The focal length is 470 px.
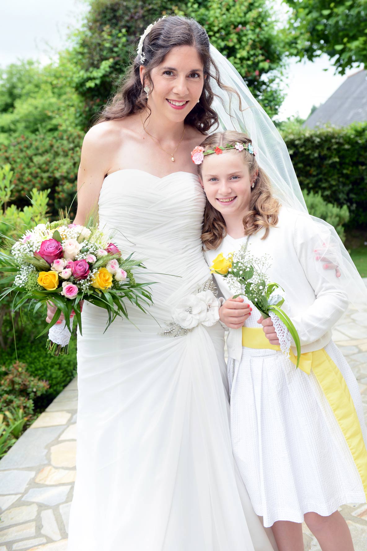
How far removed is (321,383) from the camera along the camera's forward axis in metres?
2.17

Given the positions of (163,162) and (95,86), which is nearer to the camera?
(163,162)

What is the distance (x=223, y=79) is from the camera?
273 cm

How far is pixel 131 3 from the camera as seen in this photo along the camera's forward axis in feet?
27.9

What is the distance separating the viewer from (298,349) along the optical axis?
196 centimetres

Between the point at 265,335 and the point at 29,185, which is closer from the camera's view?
the point at 265,335

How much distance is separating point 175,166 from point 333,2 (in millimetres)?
7886

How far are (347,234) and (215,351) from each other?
10512mm

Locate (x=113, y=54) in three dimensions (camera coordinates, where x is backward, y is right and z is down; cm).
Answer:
(-848, -125, -396)

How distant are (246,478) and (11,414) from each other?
3.07 meters

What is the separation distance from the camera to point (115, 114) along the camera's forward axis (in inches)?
105

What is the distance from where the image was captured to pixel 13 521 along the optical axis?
3150 millimetres

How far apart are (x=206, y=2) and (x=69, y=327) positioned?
28.6 feet

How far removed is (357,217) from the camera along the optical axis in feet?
38.4

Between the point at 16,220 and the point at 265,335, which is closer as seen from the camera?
the point at 265,335

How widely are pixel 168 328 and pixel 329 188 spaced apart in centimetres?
973

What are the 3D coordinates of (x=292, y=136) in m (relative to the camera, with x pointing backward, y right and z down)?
(-10.90, 2.51, -3.19)

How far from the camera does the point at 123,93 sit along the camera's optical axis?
2.72 metres

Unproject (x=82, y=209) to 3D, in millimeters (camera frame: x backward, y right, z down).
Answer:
(-2582, -550, -358)

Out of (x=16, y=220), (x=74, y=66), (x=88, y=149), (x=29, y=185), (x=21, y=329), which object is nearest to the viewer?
(x=88, y=149)

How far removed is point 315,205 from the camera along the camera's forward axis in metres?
9.59

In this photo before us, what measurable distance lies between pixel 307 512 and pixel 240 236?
129cm

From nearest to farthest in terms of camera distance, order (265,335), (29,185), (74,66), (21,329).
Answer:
(265,335)
(21,329)
(29,185)
(74,66)
